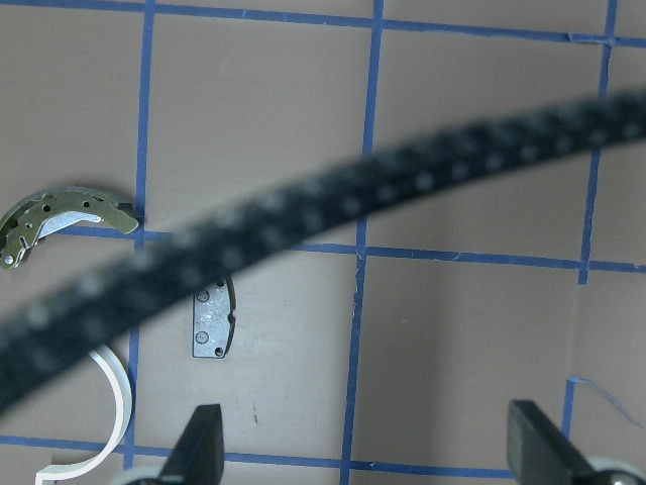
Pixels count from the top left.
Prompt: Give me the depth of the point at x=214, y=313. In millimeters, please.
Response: Looks like 499 mm.

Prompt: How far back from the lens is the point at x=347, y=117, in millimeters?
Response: I'd estimate 496 mm.

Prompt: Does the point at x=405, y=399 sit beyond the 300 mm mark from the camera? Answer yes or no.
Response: yes

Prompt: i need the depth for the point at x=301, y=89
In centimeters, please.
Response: 49.4 cm from the camera.

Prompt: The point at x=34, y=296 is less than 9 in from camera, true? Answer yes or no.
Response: no

